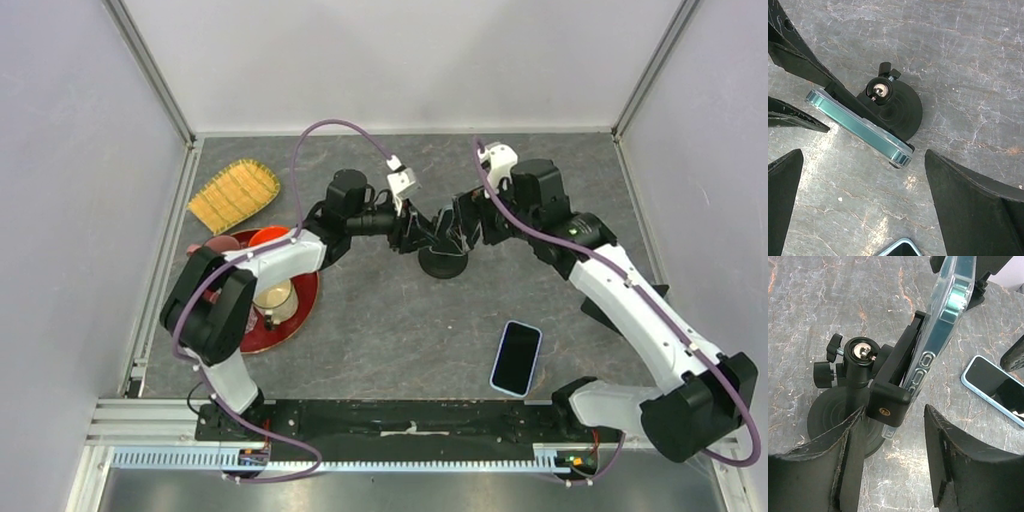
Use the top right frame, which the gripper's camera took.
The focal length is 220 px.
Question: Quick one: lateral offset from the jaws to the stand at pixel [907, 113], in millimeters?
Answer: Maybe 71 millimeters right.

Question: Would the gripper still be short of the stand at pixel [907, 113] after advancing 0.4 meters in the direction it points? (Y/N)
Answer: N.

